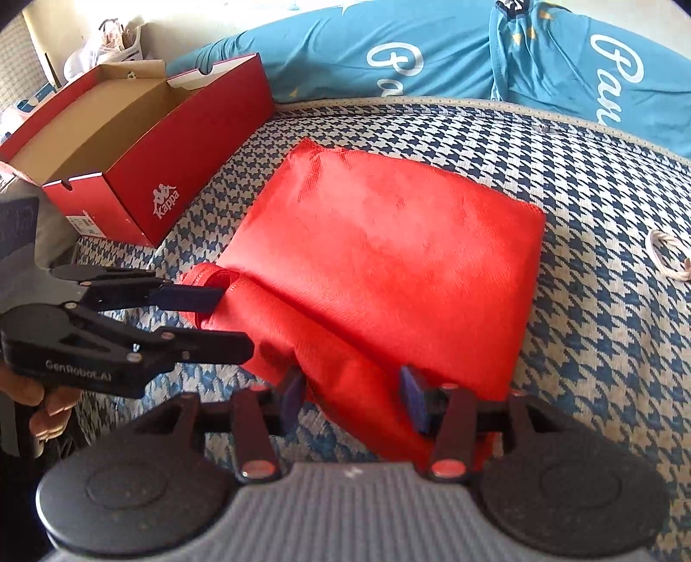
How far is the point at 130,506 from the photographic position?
37 millimetres

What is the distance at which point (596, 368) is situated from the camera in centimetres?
15.2

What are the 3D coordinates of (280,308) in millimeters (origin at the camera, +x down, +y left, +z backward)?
(6, 43, -185)

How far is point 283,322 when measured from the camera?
174 mm

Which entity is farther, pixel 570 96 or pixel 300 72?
pixel 300 72

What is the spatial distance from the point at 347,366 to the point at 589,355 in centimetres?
15.2

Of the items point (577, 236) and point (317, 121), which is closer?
point (577, 236)

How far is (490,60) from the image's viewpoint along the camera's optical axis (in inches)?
11.82

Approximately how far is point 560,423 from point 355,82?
0.490 metres

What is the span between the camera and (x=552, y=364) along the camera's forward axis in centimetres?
16.4

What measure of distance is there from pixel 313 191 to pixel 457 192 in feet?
0.338

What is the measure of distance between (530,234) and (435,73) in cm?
31.2

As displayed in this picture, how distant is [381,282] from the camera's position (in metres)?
0.188

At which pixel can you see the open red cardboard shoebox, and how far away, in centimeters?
[194, 142], 33.5 centimeters

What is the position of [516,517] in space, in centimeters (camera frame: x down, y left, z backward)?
(3.5, -2.6, -3.8)

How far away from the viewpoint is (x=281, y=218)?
227 mm

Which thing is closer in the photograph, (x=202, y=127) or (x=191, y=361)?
(x=191, y=361)

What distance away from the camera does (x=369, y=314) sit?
0.581ft
